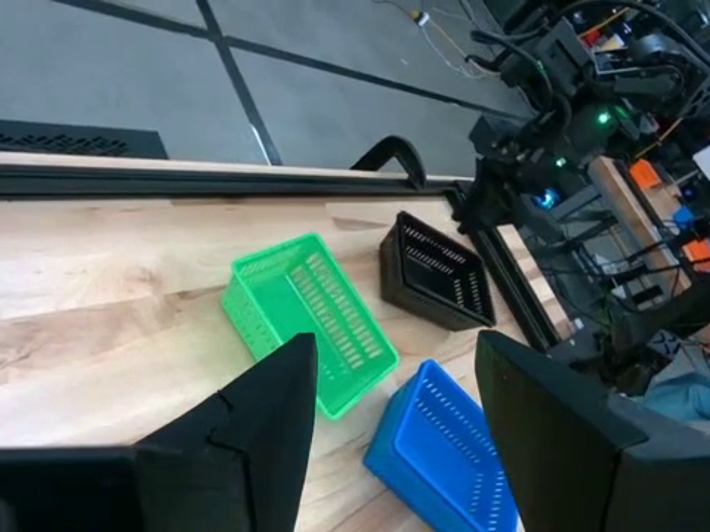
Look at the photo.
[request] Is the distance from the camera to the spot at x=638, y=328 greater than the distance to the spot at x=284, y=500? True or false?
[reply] True
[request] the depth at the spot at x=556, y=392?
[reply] 7 cm
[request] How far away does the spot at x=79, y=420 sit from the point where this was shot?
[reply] 31 cm
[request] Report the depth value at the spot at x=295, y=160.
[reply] 202 cm
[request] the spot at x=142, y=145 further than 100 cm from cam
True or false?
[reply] False
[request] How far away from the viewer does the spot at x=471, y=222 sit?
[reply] 58 cm
